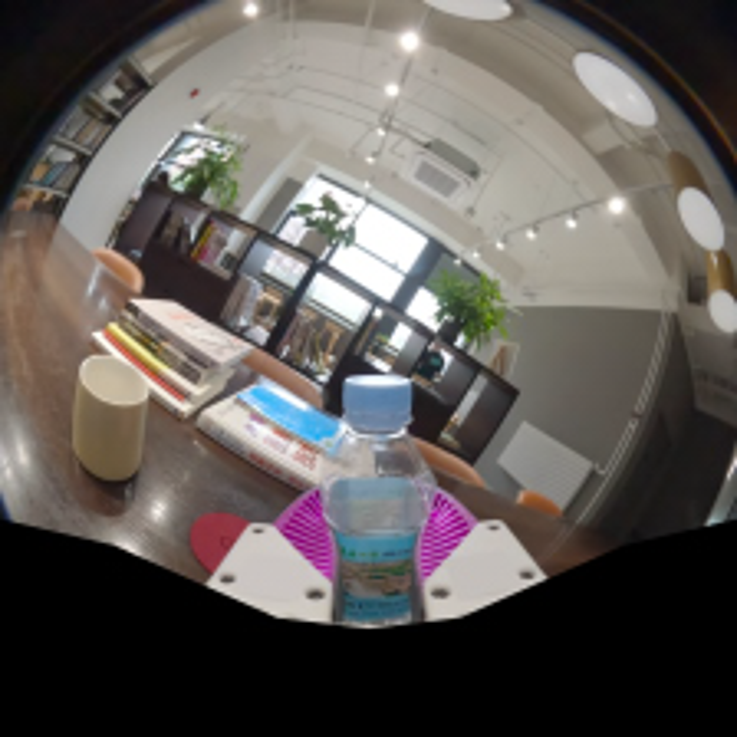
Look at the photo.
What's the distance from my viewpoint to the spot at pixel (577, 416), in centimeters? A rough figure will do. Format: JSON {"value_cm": 284}
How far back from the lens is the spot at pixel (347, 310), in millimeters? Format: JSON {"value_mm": 5957}
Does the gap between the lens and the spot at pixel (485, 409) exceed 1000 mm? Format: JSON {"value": true}
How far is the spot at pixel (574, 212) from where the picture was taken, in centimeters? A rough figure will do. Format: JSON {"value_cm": 207}
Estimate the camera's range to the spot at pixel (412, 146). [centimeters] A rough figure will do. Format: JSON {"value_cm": 270}
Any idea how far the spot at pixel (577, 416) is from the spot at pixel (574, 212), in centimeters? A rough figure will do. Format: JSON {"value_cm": 240}
